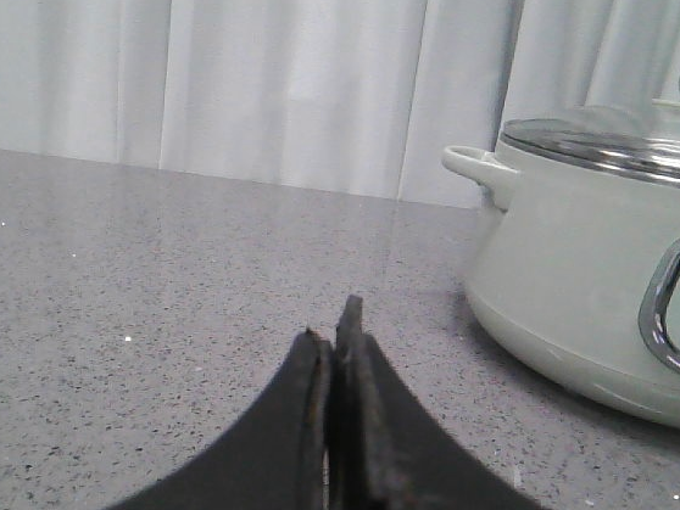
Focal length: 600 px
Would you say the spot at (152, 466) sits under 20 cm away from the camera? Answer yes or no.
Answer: no
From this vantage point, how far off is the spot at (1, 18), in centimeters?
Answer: About 71.3 cm from the camera.
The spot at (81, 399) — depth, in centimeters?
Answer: Its depth is about 28.6 cm.
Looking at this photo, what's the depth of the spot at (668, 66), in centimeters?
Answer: I'd estimate 73.9 cm.
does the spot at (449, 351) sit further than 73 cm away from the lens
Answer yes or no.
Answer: no
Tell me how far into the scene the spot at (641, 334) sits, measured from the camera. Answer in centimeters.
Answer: 29.1 cm.
